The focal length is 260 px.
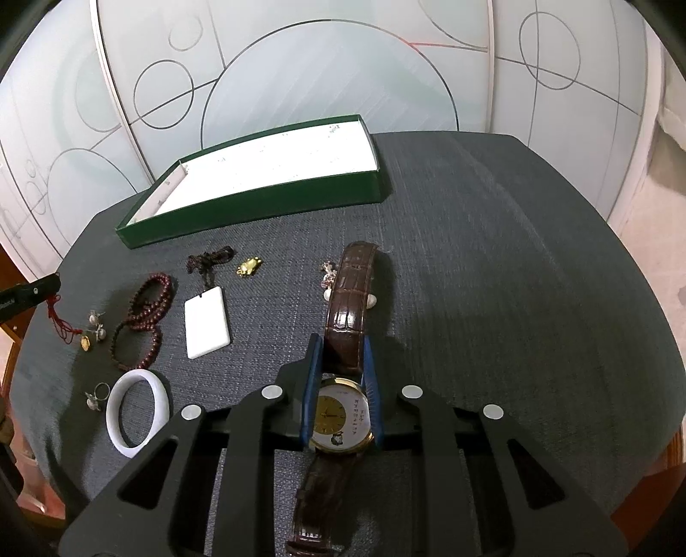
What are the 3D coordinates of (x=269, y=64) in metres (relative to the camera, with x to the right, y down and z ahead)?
(-0.125, -0.354, 0.321)

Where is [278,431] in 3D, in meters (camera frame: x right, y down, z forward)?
(-0.019, 0.044, 0.064)

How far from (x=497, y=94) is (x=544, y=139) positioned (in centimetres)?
18.2

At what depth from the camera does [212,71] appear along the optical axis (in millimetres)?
313

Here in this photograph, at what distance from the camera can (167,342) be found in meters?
0.167

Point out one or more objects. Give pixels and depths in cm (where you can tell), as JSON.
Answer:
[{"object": "white bangle", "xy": [136, 417]}, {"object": "silver ring", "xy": [96, 396]}, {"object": "brown leather strap", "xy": [347, 314], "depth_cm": 12.3}]

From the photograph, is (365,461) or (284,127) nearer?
(365,461)

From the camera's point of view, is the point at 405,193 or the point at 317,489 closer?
the point at 317,489

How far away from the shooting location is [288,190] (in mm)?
229

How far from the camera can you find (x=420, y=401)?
0.071 meters

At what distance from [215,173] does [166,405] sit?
1.158 feet

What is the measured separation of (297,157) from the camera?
0.345 meters

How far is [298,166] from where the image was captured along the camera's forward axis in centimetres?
32.3

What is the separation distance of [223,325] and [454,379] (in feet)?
0.496

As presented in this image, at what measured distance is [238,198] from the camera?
0.755 ft

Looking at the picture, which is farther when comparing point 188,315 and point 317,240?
point 317,240

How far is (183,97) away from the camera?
33.7 centimetres

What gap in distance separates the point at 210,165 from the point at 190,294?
0.306 m
